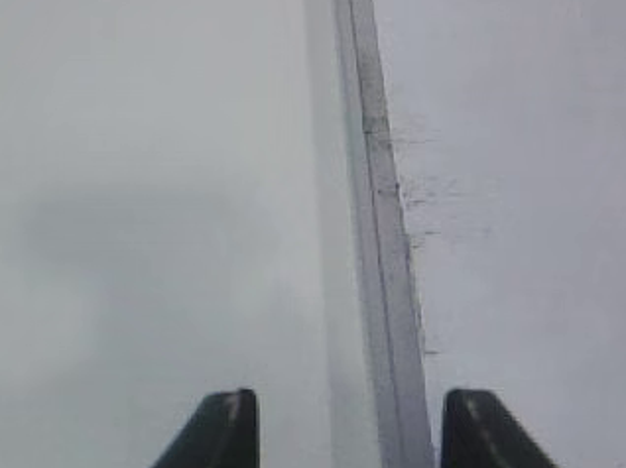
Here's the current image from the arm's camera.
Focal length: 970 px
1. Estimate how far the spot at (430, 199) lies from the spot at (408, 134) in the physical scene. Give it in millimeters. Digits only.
36
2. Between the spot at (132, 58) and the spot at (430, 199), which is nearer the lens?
spot at (430, 199)
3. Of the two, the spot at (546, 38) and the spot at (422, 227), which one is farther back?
spot at (546, 38)
